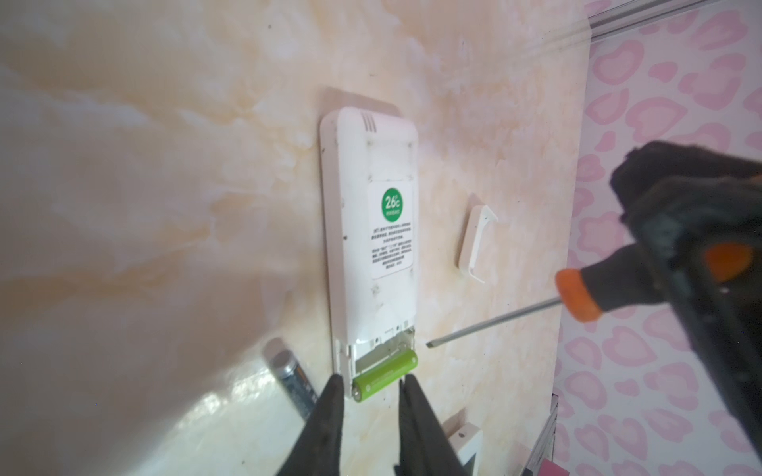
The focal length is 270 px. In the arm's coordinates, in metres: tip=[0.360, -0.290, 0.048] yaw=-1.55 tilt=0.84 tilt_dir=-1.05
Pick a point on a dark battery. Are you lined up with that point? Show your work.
Dark battery: pixel (284, 364)
Where the gripper would land if lowered vertically: (307, 350)
Gap right in the picture: about -0.012 m
Gap up in the picture: about -0.002 m
Picture right, in the arm's axes = (cos(yaw), sin(yaw)) = (cos(-1.55), sin(-1.55)) = (0.021, -1.000)
Picture up, in the arm's axes = (-sin(yaw), cos(yaw)) = (1.000, 0.021)
Move = gap right * picture right + gap up * picture up = -0.012 * (0.021, -1.000) + (-0.002) * (1.000, 0.021) = (-0.002, 0.012) m
New position = tip + move = (0.360, -0.290) + (-0.002, 0.012) = (0.358, -0.278) m
Distance to move = sqrt((-0.002)^2 + 0.012^2) = 0.012 m
Lined up (within 0.02 m)? 0.012 < 0.02, so yes
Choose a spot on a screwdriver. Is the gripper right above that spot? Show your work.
Screwdriver: pixel (609, 285)
Where the gripper would land if lowered vertically: (307, 350)
Gap right in the picture: about 0.054 m
Gap up in the picture: about 0.037 m
Picture right, in the arm's axes = (cos(yaw), sin(yaw)) = (cos(-1.55), sin(-1.55)) = (0.021, -1.000)
Picture up, in the arm's axes = (-sin(yaw), cos(yaw)) = (1.000, 0.021)
Move = gap right * picture right + gap up * picture up = 0.054 * (0.021, -1.000) + 0.037 * (1.000, 0.021) = (0.038, -0.053) m
New position = tip + move = (0.360, -0.290) + (0.038, -0.053) = (0.398, -0.343) m
Distance to move = sqrt(0.038^2 + (-0.053)^2) = 0.065 m
Lined up (within 0.02 m)? 0.065 >= 0.02, so no
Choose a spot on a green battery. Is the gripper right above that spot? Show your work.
Green battery: pixel (403, 362)
Where the gripper would land if lowered vertically: (307, 350)
Gap right in the picture: about 0.044 m
Gap up in the picture: about -0.015 m
Picture right, in the arm's axes = (cos(yaw), sin(yaw)) = (cos(-1.55), sin(-1.55)) = (0.021, -1.000)
Picture up, in the arm's axes = (-sin(yaw), cos(yaw)) = (1.000, 0.021)
Move = gap right * picture right + gap up * picture up = 0.044 * (0.021, -1.000) + (-0.015) * (1.000, 0.021) = (-0.014, -0.044) m
New position = tip + move = (0.360, -0.290) + (-0.014, -0.044) = (0.346, -0.334) m
Distance to move = sqrt((-0.014)^2 + (-0.044)^2) = 0.046 m
Lined up (within 0.02 m)? 0.046 >= 0.02, so no
